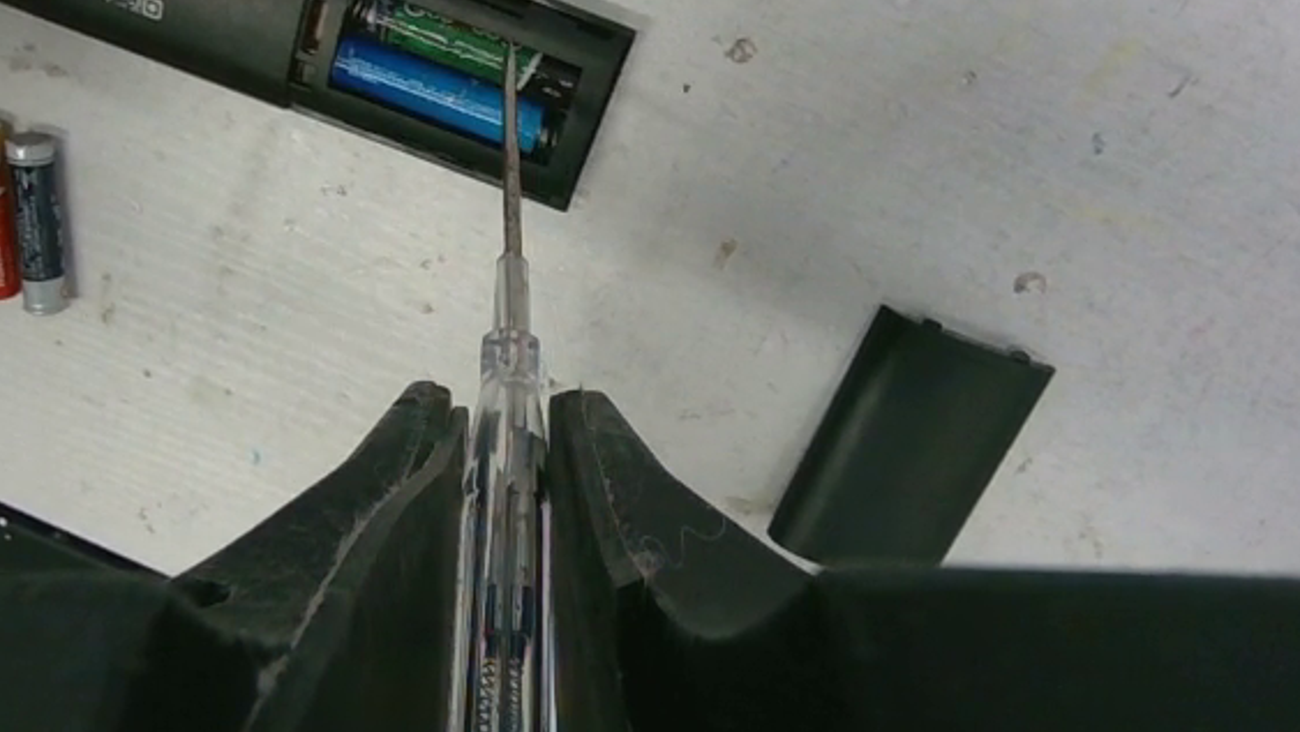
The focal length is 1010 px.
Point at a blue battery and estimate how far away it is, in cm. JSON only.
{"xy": [419, 86], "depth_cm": 19.7}
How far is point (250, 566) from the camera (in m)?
0.08
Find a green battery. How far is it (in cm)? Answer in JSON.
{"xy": [384, 17], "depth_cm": 19.2}
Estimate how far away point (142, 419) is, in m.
0.26
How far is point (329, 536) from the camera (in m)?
0.08
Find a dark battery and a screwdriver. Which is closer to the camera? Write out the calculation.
Dark battery: pixel (31, 148), depth ≈ 22.2 cm
Screwdriver: pixel (499, 682), depth ≈ 10.1 cm
Compare the depths: 10.1 < 22.2
Answer: screwdriver
